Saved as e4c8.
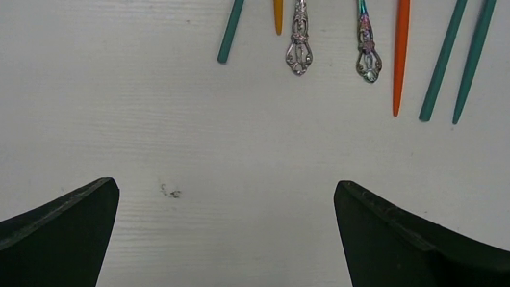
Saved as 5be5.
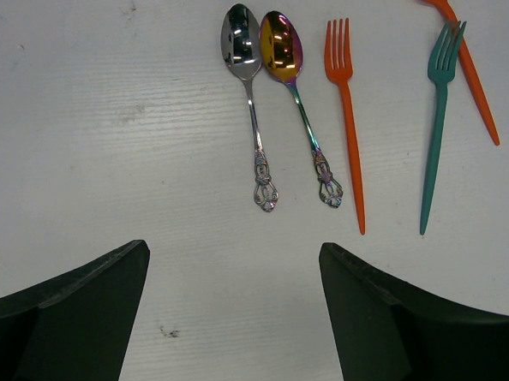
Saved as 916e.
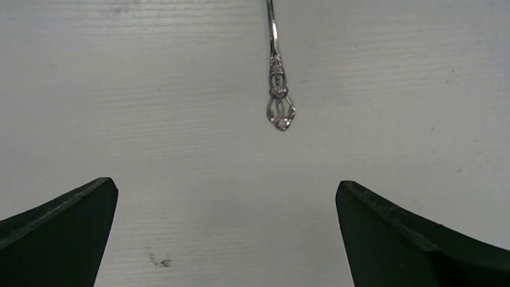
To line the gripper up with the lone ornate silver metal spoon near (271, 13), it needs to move 27mm to the right.
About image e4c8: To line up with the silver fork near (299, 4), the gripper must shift right.
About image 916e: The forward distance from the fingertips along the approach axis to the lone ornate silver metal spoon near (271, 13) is 151mm.
